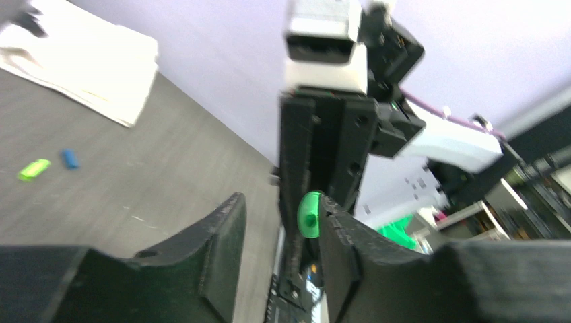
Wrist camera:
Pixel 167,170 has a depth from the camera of 548 mm.
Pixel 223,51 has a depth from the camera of 702 mm.
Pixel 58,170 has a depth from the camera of 410 mm.
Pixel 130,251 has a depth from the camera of 414 mm.
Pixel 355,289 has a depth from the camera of 69 mm.
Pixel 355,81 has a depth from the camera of 200 mm.
